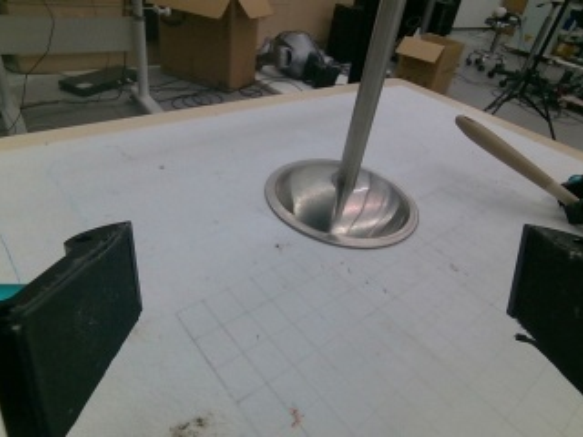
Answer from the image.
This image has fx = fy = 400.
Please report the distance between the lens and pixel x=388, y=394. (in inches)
9.0 in.
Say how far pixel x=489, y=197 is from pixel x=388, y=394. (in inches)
11.5 in.
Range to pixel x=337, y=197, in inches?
15.0 in.
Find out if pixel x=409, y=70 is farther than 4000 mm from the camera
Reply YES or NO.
NO.
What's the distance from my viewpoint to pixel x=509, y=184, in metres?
0.469 m.
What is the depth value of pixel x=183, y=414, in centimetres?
20.2 cm.
